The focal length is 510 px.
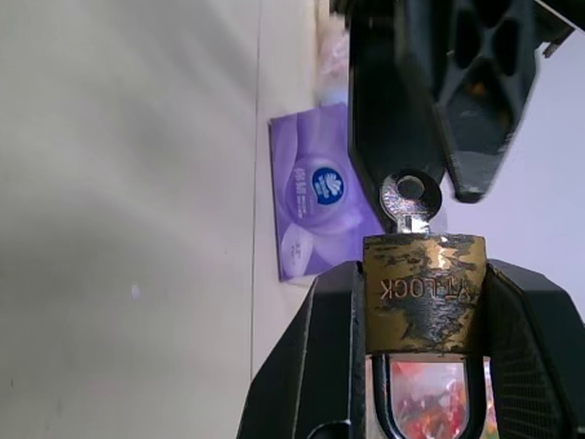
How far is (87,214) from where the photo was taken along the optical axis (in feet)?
0.69

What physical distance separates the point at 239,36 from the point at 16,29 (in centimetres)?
20.7

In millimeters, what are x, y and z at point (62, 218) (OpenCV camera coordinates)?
(-86, 0, 198)

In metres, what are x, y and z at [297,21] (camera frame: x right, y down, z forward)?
(0.006, -0.200, 0.523)

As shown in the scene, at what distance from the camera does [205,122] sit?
0.32 meters

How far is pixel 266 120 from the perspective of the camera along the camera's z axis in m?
0.40

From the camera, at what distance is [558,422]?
0.187 ft

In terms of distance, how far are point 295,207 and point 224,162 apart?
0.07 meters

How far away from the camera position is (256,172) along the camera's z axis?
0.37 metres

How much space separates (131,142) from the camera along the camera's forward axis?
0.24 m

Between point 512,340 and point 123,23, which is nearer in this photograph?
point 512,340

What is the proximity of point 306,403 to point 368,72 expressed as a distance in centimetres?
9.3

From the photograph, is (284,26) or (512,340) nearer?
(512,340)

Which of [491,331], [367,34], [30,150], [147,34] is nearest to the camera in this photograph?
[491,331]

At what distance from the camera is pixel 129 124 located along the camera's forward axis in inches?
9.65

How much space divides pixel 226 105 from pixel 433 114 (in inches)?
10.51

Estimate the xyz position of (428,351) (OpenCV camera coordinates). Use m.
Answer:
(0.024, 0.023, 0.087)

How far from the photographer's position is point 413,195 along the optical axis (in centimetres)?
10.4

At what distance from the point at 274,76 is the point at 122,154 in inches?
8.80

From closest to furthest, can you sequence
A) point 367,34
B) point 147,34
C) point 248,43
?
point 367,34 < point 147,34 < point 248,43

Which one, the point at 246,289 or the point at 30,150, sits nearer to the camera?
the point at 30,150

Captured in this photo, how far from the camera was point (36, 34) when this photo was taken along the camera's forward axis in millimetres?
204

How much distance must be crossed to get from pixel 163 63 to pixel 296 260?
0.16 metres
